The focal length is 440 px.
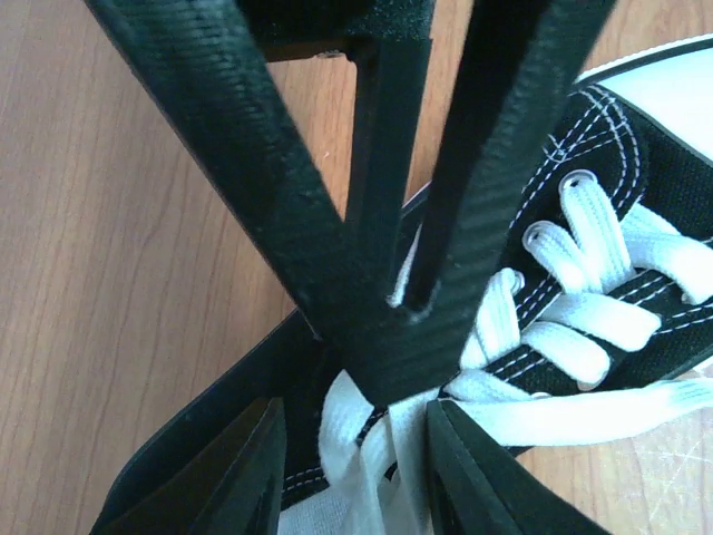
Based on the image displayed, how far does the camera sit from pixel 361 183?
0.086m

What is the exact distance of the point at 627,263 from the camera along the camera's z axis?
102 mm

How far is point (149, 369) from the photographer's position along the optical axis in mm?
169

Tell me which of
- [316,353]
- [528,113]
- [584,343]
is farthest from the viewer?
[316,353]

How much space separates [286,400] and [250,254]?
2.60 inches

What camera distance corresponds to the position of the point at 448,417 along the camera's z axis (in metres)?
0.082

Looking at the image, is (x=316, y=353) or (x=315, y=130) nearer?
(x=316, y=353)

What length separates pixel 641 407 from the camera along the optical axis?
0.092 meters

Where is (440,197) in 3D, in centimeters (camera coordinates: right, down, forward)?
(1.2, -1.0, 5.9)

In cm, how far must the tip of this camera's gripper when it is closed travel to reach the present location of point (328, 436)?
0.8

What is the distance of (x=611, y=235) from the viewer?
105 millimetres

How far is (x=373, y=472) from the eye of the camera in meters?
0.093

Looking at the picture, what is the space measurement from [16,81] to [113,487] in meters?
0.198

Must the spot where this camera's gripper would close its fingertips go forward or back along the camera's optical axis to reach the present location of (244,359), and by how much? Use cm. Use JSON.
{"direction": "forward", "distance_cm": 3.7}

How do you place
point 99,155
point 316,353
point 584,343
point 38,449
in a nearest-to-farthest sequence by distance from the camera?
point 584,343 → point 316,353 → point 38,449 → point 99,155

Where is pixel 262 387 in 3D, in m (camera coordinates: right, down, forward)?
(-0.026, 0.034, 0.128)

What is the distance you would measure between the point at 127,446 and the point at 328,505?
99mm

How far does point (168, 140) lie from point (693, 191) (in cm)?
18.6

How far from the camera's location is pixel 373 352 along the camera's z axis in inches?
2.44

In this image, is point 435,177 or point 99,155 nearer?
point 435,177

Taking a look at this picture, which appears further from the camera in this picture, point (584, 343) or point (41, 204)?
point (41, 204)

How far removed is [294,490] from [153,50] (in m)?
0.113

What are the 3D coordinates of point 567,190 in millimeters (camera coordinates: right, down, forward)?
(57, -21, 115)

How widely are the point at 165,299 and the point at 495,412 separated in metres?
0.134

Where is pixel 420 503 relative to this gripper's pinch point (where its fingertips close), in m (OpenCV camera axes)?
(0.014, 0.015, -0.003)

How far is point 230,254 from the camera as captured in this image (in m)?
0.172

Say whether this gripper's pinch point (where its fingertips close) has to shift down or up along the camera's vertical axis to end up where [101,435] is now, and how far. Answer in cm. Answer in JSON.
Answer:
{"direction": "down", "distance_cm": 2.9}
